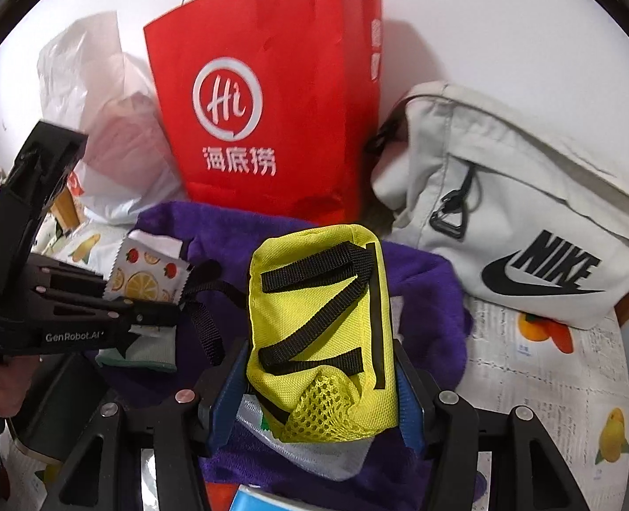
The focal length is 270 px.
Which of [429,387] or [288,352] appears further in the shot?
[288,352]

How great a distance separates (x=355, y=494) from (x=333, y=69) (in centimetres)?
27.4

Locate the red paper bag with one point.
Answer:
[267, 106]

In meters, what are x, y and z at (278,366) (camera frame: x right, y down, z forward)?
(-0.016, 0.047, 0.108)

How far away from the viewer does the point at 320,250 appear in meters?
0.131

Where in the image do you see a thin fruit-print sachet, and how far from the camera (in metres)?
(146,276), 0.165 metres

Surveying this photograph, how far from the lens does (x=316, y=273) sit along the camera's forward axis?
12.5 centimetres

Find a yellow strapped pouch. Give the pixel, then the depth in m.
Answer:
(320,318), 0.112 m

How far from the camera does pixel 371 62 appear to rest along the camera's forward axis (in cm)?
20.7

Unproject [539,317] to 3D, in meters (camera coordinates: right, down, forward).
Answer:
(0.235, 0.060, 0.206)

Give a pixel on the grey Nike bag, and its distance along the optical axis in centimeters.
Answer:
(523, 238), 17.0 centimeters

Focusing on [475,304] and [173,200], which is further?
[173,200]

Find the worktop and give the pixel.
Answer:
[545,385]

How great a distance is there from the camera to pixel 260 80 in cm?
19.1

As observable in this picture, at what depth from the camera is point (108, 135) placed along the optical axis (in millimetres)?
244

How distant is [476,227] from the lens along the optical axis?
19.1 centimetres

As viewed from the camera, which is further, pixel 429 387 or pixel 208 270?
pixel 208 270

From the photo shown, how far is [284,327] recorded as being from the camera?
118 millimetres

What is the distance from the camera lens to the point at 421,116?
0.619ft

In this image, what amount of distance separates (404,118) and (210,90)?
186 mm

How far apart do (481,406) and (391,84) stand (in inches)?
13.20

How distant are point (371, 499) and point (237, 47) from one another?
0.329 m
